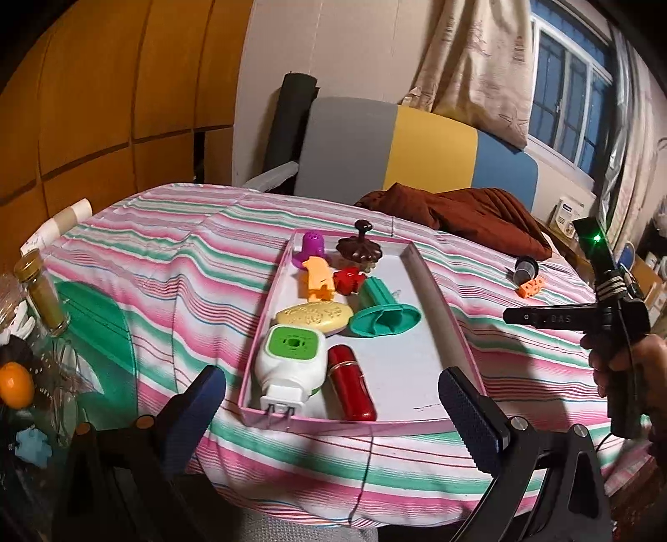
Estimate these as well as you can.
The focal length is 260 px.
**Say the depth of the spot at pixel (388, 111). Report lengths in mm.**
~887 mm

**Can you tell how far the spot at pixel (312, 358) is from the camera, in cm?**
~17.2 cm

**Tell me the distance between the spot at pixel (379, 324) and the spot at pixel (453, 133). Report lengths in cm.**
~105.9 cm

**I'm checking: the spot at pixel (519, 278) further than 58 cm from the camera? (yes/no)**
No

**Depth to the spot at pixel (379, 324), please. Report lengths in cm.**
~25.9 cm

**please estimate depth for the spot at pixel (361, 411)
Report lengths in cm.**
~16.4 cm

